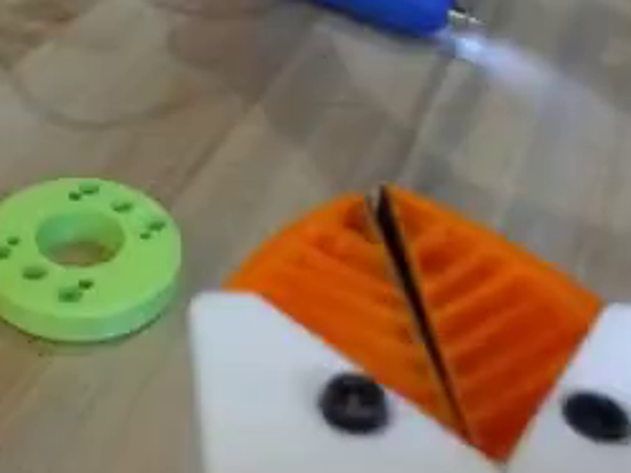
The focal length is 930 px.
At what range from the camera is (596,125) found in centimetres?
56.3

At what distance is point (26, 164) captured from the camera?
44.9 centimetres

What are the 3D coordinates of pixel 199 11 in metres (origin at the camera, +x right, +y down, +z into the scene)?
(-0.076, -0.148, 0.599)

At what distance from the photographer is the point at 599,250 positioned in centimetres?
47.3

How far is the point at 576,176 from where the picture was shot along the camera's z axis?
518mm

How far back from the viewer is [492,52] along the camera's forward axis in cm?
61.4

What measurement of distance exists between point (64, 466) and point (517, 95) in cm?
36.5

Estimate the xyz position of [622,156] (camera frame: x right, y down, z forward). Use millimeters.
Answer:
(164, -45, 540)

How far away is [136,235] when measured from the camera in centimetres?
39.3

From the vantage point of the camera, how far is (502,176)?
507 mm

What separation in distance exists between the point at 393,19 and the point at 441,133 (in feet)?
0.37

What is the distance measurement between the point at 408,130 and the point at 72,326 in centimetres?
24.3

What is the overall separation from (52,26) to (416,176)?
244mm

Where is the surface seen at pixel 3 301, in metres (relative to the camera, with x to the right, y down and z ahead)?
(-0.125, 0.027, 0.359)

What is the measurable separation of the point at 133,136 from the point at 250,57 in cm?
11.4

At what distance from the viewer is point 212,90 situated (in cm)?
52.8

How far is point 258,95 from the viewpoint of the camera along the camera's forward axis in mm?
531
